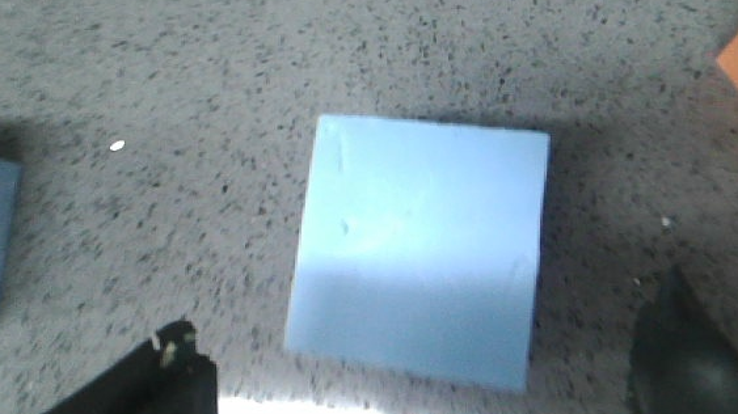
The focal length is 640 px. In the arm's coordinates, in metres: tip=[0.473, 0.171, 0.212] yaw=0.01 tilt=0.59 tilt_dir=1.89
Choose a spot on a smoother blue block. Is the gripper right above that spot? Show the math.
Smoother blue block: at (418, 245)
Going straight down, the gripper lands at: (452, 354)
Error right in the image ≈ -0.008 m
Error up in the image ≈ 0.025 m
Image right, in the arm's axes = (cos(yaw), sin(yaw)) = (cos(0.01), sin(0.01)) = (1.000, 0.010)
Image up, in the arm's axes = (-sin(yaw), cos(yaw)) = (-0.010, 1.000)
Move = error right × image right + error up × image up = -0.008 × (1.000, 0.010) + 0.025 × (-0.010, 1.000) = (-0.008, 0.025) m
Goal = tip + move = (0.473, 0.171) + (-0.008, 0.025) = (0.465, 0.196) m
Length of the move = √((-0.008)² + 0.025²) = 0.026 m
Lined up (within 0.02 m)? 0.026 ≥ 0.02, so no
